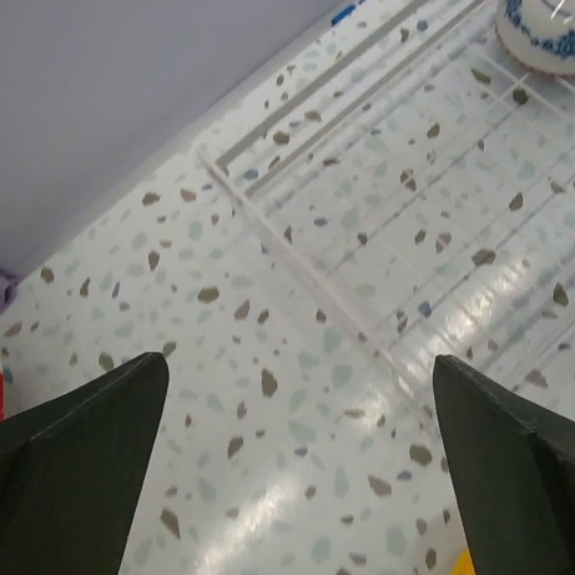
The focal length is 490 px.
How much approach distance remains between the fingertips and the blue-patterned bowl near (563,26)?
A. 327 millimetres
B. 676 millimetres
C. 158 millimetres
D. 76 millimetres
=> A
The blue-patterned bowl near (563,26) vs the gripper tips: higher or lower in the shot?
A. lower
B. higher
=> B
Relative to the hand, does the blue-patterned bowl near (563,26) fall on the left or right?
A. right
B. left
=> A
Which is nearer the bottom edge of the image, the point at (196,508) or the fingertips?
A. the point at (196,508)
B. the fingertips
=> A
